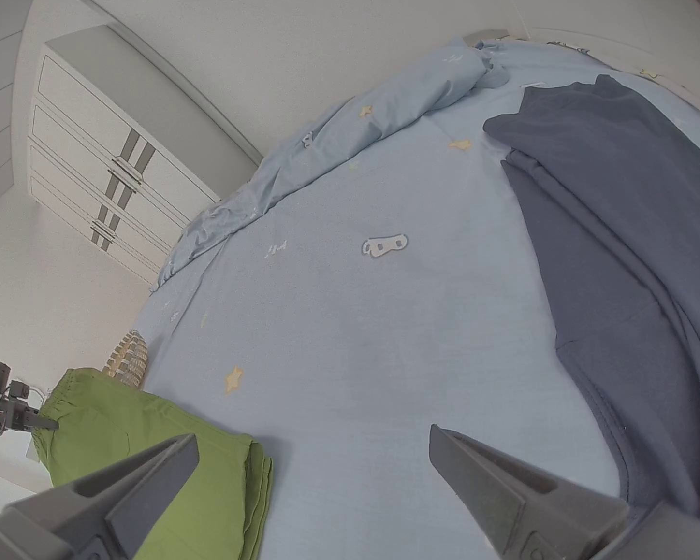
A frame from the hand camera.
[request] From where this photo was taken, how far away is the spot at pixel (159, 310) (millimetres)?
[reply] About 737 mm.
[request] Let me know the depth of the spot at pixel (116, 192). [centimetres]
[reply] About 120.4 cm.
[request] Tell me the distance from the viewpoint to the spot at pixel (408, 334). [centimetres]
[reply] About 18.9 cm.
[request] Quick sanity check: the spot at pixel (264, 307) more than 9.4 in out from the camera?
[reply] Yes.
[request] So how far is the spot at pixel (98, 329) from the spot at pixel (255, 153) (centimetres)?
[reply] About 271.6 cm.
